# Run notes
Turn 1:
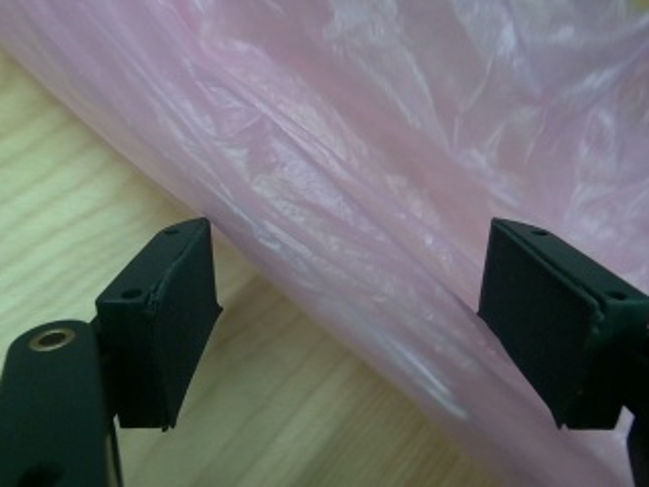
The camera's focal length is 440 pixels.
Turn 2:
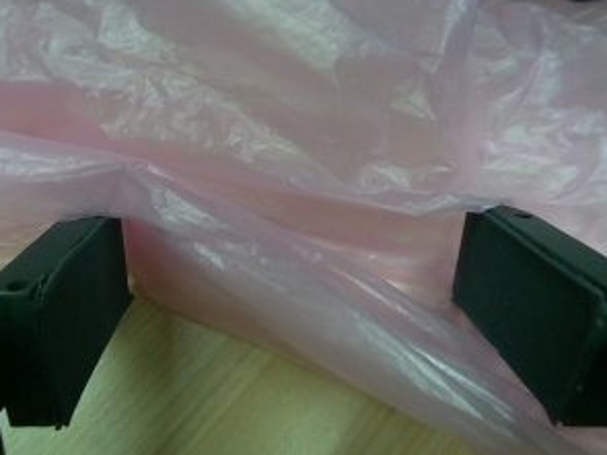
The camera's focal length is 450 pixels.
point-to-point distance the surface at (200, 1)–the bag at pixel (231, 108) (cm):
3.7
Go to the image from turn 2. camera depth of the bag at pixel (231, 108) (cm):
10.7
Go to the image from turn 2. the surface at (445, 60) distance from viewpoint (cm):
12.2
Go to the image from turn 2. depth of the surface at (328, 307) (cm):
8.5
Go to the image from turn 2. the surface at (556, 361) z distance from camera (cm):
7.3
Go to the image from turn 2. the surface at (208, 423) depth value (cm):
9.7
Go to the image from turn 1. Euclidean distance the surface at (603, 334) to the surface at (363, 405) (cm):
7.1
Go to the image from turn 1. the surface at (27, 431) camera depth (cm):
4.8
